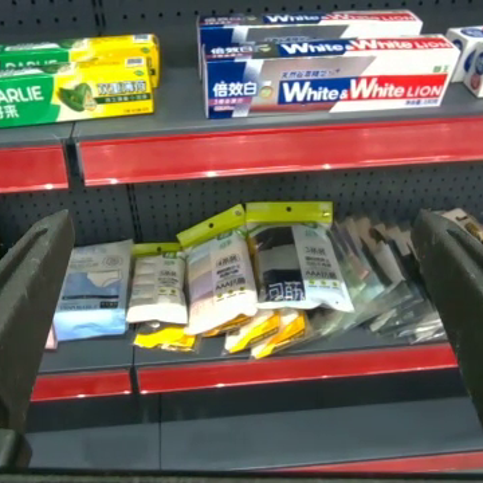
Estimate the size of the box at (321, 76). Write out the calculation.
Actual size ≈ 22.4 cm
Endpoints: (205, 82), (450, 70)
Size in the image = √((450 − 205)² + (82 − 70)²) = 245 px
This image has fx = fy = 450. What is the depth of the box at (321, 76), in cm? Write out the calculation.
Distance from the camera = focal length × actual size ÷ size in the image = 450 × 22.4 ÷ 245 = 41.1 cm
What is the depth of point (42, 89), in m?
0.408
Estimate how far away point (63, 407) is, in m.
1.047
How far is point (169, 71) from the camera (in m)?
0.508
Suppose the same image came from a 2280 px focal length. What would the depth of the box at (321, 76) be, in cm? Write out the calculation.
Distance from the camera = focal length × actual size ÷ size in the image = 2280 × 22.4 ÷ 245 = 208.5 cm
